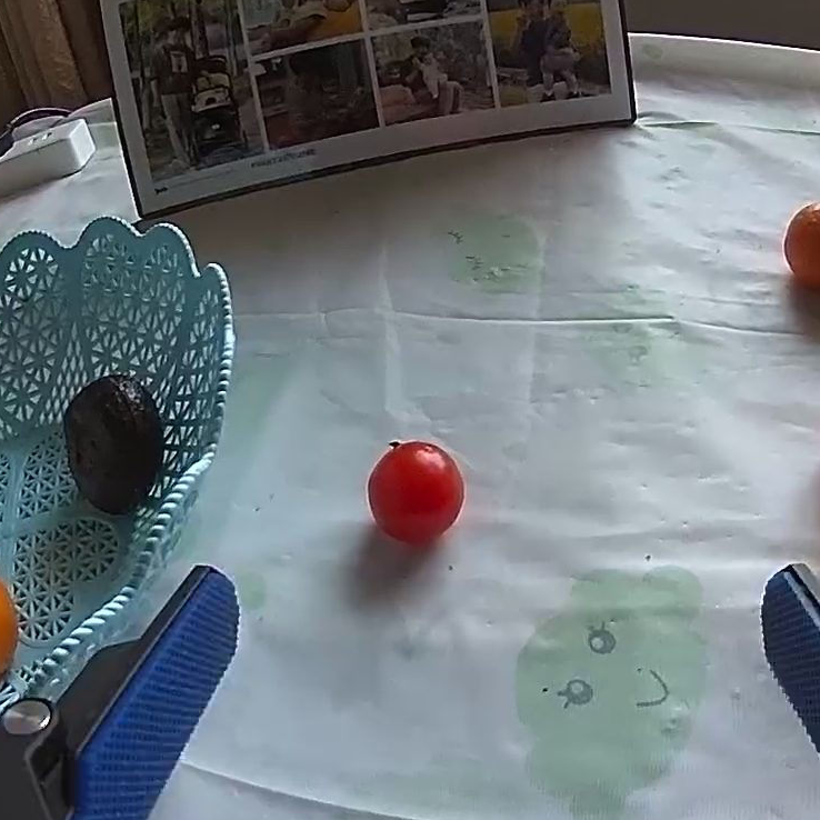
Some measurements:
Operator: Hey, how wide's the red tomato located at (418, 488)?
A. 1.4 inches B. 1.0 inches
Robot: B.
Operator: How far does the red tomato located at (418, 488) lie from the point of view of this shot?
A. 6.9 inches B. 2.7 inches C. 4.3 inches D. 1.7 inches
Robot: A.
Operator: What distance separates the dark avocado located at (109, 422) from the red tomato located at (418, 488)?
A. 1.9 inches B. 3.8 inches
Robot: B.
